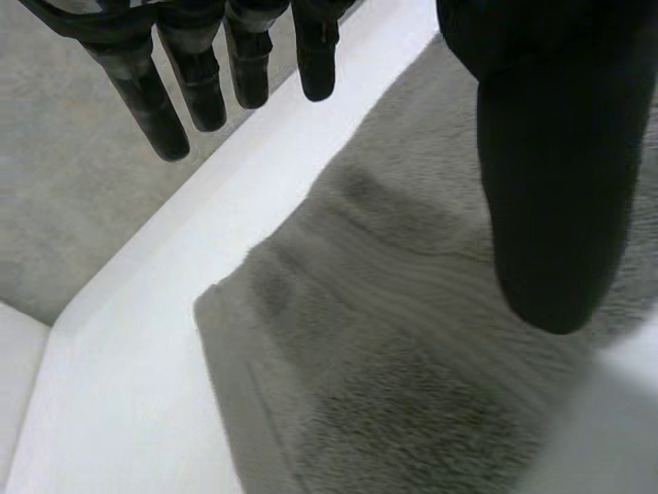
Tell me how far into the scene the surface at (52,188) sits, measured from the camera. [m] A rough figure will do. Looks like 0.52m.
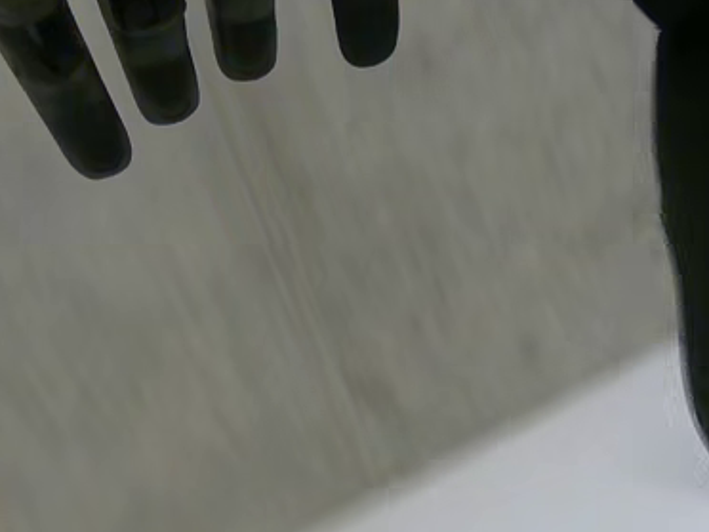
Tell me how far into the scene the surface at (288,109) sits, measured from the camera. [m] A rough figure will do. Looks like 0.70m.
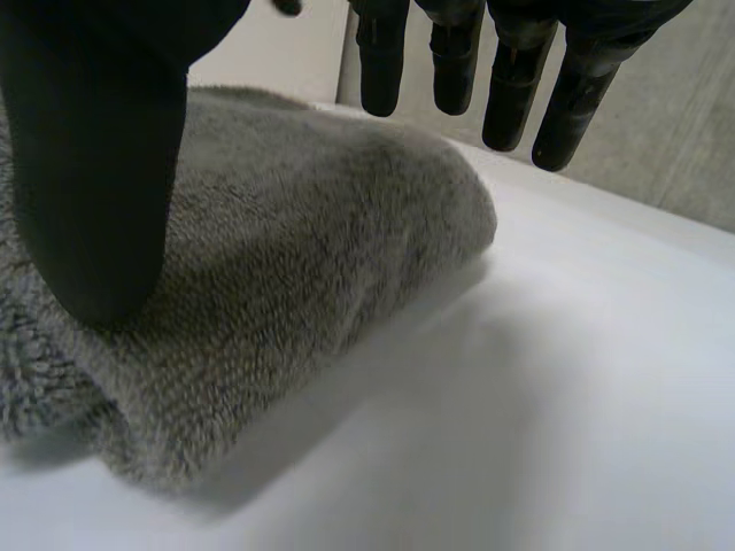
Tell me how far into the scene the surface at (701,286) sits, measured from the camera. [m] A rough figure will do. Looks like 0.36m.
